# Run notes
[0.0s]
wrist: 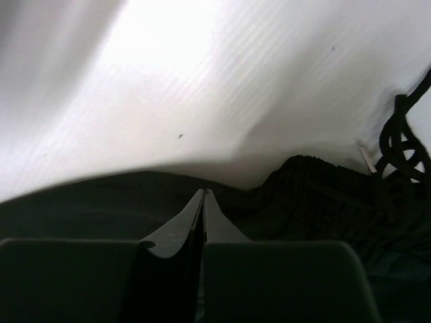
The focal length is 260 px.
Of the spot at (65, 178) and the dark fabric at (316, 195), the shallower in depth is the dark fabric at (316, 195).
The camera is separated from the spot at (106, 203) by 221 mm.
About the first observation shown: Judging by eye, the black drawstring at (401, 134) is 151 mm from the camera.
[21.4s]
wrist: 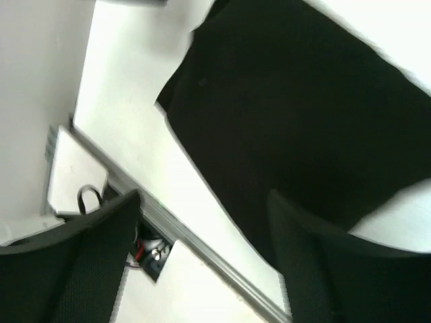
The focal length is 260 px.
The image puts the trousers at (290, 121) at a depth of 312 mm.
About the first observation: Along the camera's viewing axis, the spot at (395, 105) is 147 mm out.
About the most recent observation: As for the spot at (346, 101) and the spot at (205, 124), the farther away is the spot at (205, 124).
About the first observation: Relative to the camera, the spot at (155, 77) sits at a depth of 165 mm.
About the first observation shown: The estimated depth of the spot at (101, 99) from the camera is 180 mm.
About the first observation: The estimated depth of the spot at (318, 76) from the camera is 153 mm.
